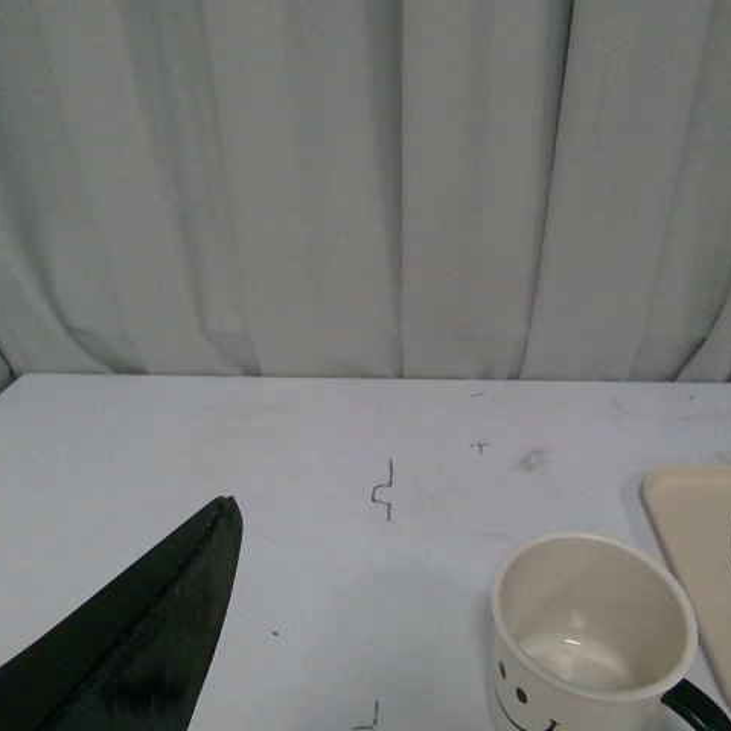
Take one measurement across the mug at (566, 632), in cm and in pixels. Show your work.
True size ~ 9.0 cm
Endpoints: (494, 632), (695, 632)
Size in the image = 695 - 494 = 201 px
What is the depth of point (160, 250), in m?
0.516
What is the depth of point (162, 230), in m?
0.504
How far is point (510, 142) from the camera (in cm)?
46.0
